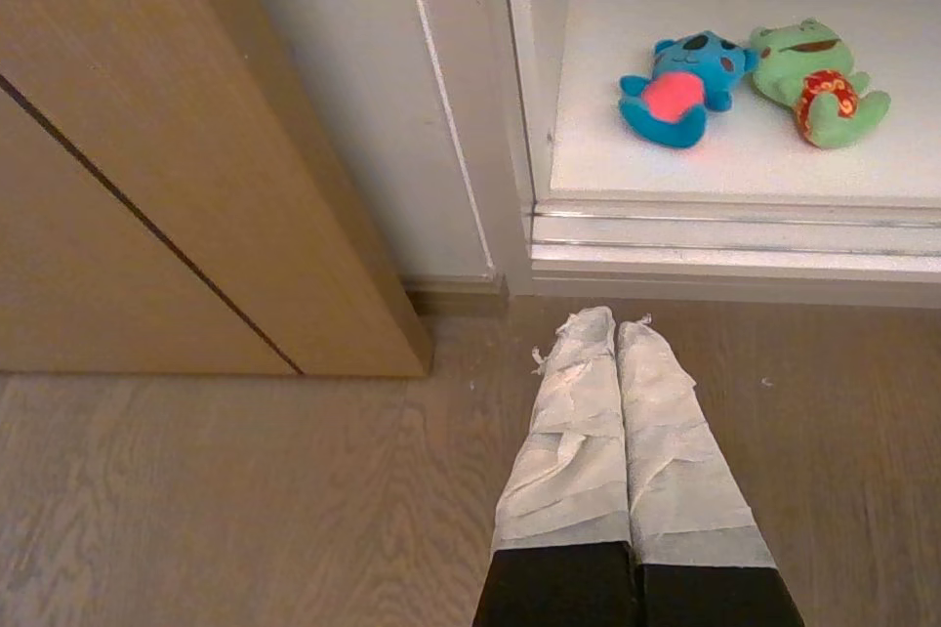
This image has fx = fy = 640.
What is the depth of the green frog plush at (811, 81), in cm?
80.8
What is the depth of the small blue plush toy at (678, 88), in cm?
80.0
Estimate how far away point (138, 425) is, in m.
0.823
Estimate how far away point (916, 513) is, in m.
0.710
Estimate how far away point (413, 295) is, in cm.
82.1
